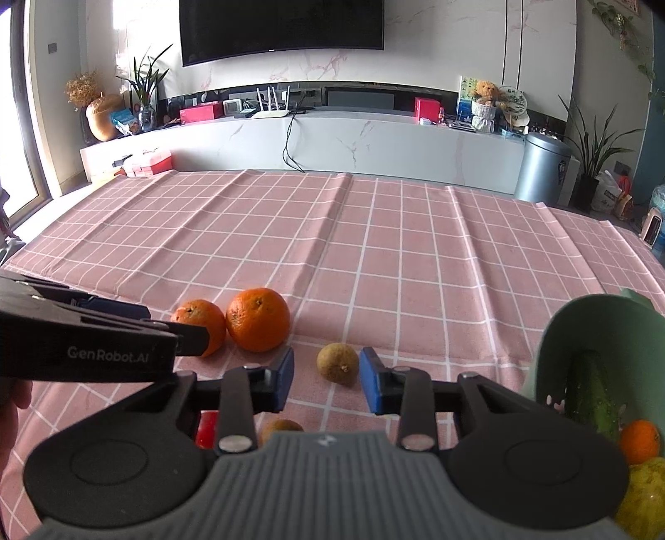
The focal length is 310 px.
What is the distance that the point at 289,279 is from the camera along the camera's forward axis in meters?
0.280

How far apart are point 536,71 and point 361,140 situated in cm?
118.7

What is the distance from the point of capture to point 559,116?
4.305 feet

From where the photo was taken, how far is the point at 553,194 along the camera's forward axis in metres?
1.186

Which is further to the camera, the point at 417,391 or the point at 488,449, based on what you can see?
the point at 417,391

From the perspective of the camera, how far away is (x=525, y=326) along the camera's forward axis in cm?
23.2

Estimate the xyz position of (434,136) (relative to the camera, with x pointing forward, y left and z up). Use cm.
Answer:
(140.0, -53.9, 73.2)

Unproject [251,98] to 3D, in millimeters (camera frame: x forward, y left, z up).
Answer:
(1643, 468, 1114)

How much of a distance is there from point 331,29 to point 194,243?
61.76 inches

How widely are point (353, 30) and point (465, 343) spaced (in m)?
1.678

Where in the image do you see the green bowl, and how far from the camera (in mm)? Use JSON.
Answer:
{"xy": [582, 332], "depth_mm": 147}

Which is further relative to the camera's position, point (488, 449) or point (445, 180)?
point (445, 180)

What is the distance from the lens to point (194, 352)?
16.1 cm

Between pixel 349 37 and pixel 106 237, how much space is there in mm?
1562

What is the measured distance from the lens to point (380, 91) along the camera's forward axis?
5.097ft

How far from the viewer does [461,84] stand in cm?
137.4

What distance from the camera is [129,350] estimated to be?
9.4 centimetres

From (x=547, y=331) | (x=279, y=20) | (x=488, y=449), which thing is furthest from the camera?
(x=279, y=20)
